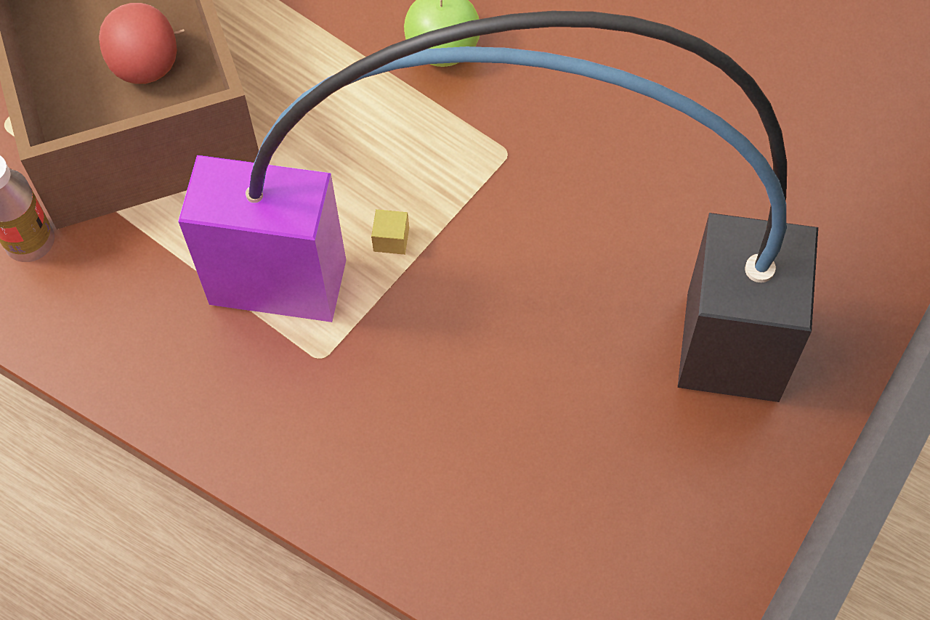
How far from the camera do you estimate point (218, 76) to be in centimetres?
144.7

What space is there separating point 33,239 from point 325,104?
0.999 ft

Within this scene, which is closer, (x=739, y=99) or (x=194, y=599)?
(x=739, y=99)

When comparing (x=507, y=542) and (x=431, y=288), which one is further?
(x=431, y=288)

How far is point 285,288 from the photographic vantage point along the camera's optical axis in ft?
4.20

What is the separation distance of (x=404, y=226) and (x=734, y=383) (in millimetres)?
326

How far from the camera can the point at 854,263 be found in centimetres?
135.1

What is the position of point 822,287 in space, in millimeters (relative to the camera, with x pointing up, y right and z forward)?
(21, 325, 1341)

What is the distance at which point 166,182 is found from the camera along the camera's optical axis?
1.37 meters

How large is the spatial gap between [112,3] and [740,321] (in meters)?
0.73

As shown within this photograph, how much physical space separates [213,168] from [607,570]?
18.36 inches

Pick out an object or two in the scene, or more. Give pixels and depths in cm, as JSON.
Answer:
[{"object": "block", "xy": [390, 231], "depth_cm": 133.6}]

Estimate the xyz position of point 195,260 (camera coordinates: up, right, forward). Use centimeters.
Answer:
(4.2, -23.0, 126.1)

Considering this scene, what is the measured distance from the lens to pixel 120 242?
1.37 m

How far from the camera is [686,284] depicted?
134.4cm

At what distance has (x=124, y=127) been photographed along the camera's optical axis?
50.47 inches

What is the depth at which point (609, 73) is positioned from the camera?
3.393ft

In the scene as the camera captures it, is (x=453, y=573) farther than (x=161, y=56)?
No
